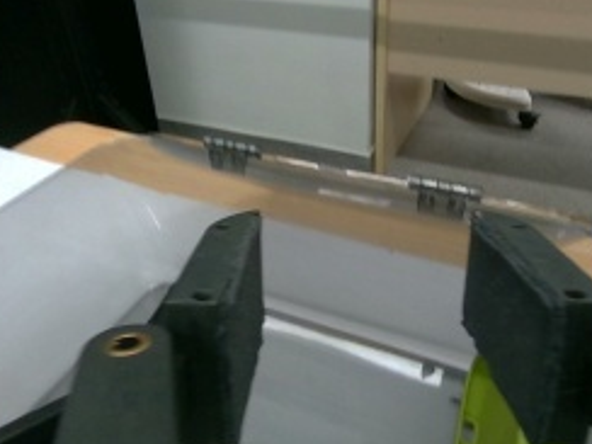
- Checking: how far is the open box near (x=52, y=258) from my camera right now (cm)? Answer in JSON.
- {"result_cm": 25}
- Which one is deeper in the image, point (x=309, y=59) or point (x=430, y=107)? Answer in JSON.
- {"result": "point (x=430, y=107)"}
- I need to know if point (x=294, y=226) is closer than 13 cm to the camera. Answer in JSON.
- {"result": false}
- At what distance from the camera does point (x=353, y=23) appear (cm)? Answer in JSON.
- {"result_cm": 131}
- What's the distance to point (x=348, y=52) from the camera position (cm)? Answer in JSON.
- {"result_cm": 136}
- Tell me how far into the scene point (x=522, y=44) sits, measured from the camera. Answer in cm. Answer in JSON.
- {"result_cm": 118}
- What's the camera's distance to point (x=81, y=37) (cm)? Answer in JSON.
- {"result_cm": 134}
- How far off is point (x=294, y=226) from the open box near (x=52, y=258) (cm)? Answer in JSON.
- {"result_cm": 12}
